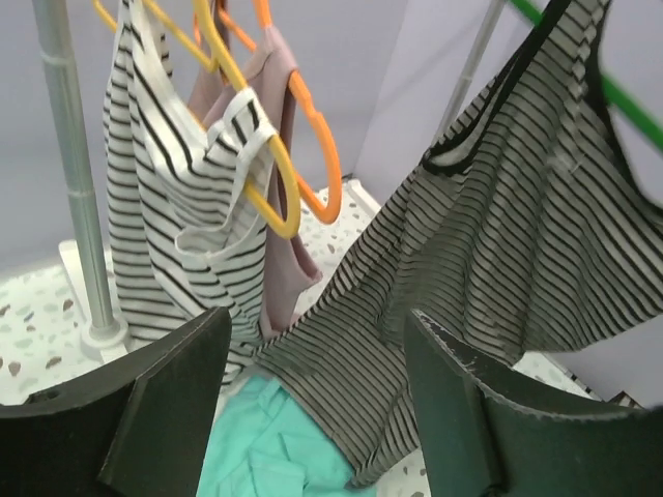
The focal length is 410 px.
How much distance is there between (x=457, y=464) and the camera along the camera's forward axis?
86 millimetres

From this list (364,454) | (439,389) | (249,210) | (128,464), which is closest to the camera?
(128,464)

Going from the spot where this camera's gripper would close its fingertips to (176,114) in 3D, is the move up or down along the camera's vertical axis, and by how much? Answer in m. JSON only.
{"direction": "up", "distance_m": 0.150}

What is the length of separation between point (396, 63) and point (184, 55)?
46.5cm

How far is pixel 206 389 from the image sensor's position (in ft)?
0.390

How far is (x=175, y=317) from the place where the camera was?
571 mm

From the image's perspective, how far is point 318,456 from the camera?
19.22 inches

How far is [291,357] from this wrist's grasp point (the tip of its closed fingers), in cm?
33.8

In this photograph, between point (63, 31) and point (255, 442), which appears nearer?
point (63, 31)

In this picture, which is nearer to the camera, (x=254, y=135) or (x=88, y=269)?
(x=254, y=135)

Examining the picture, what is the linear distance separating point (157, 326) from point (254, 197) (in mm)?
342

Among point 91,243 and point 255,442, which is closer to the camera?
point 91,243

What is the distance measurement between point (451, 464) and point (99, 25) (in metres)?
0.575

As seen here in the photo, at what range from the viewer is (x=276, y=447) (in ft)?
1.596

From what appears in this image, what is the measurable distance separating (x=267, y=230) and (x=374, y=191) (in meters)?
0.675

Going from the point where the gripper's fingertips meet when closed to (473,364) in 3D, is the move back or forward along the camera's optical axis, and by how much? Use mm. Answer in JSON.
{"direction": "back", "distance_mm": 57}

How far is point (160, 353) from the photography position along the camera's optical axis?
0.096 m

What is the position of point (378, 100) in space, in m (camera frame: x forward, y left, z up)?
(0.920, -0.093, 0.345)

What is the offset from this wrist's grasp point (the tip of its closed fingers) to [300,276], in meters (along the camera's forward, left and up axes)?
(0.250, 0.028, 0.000)

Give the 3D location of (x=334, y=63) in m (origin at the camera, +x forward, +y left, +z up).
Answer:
(0.759, 0.008, 0.355)

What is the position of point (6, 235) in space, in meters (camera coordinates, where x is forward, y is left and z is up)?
(0.568, 0.472, 0.023)

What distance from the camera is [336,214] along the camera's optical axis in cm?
28.0

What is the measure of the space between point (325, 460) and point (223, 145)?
38.9 cm

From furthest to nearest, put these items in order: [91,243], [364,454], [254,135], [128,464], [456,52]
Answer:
1. [456,52]
2. [364,454]
3. [91,243]
4. [254,135]
5. [128,464]

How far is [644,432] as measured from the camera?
0.039 m

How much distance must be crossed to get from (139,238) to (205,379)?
17.93 inches

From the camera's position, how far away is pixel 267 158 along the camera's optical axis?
0.297 m
